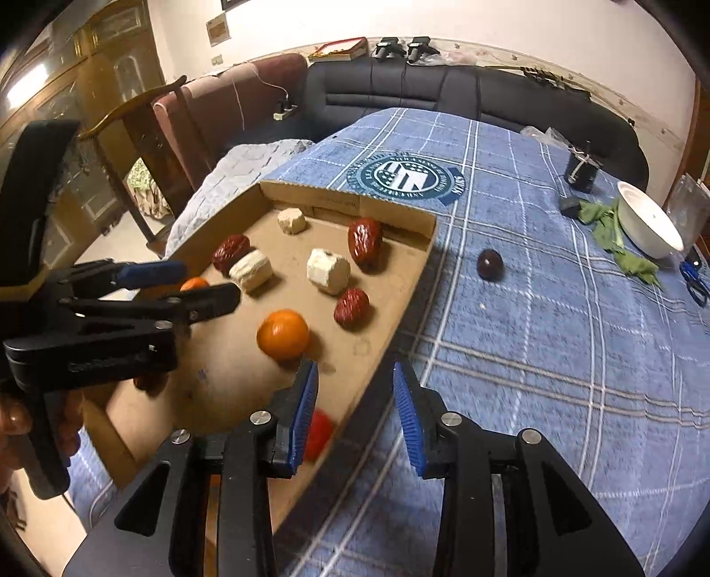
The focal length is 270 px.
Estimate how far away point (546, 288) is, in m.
0.199
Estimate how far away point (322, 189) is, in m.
0.242
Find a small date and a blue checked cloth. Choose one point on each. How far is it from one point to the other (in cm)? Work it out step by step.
Small date: pixel (352, 306), depth ≈ 18.4 cm
Blue checked cloth: pixel (533, 333), depth ≈ 17.7 cm
Gap in the image plane ≈ 14.2 cm
Depth gap = 18.4 - 17.7 = 0.7 cm
Distance = √(gap in the image plane² + depth gap²) = √(14.2² + 0.7²) = 14.2 cm
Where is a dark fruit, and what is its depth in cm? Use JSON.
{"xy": [489, 264], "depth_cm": 20.3}
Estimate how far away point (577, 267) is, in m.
0.210
